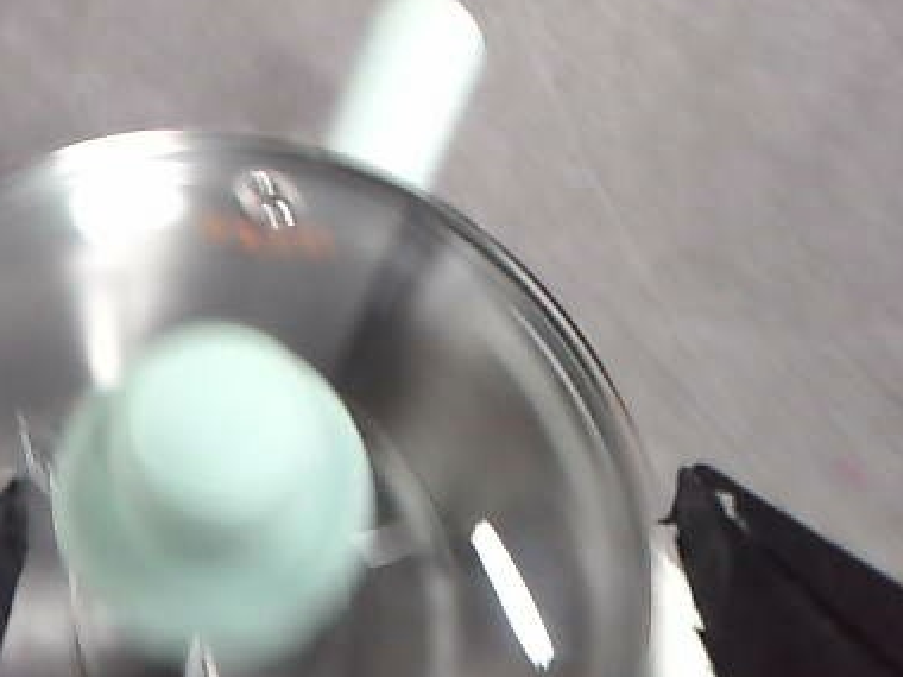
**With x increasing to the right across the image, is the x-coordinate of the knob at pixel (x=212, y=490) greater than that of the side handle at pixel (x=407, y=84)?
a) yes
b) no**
b

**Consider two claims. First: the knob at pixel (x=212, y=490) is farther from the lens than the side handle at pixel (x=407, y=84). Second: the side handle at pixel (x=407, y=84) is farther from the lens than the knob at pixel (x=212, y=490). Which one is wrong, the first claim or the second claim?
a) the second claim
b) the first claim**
b

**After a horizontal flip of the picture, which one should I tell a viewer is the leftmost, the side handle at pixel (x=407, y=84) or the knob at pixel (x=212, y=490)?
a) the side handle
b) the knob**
a

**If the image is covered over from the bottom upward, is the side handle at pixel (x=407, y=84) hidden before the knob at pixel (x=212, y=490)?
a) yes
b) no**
b

